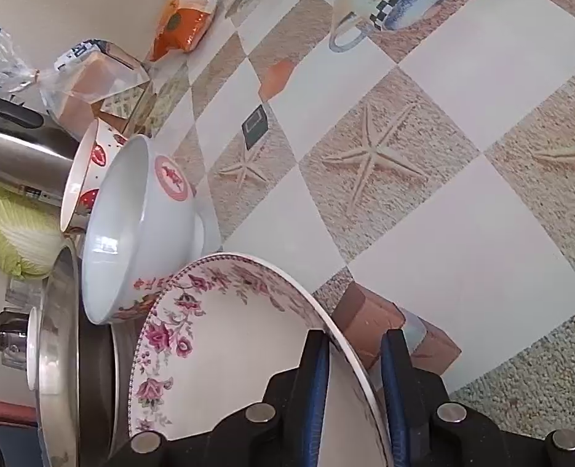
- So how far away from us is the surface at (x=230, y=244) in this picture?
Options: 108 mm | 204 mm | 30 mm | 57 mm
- 204 mm
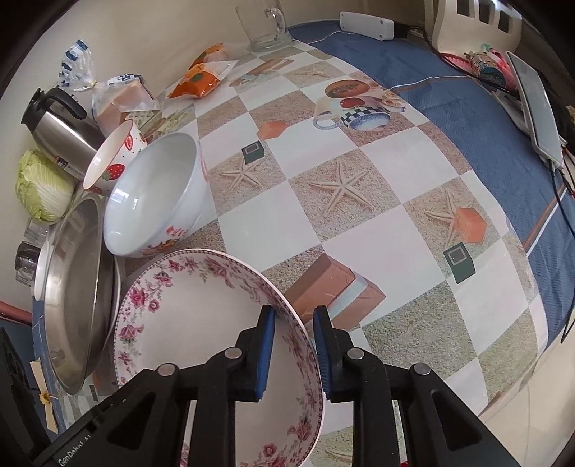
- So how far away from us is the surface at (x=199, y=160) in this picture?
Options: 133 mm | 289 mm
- 133 mm
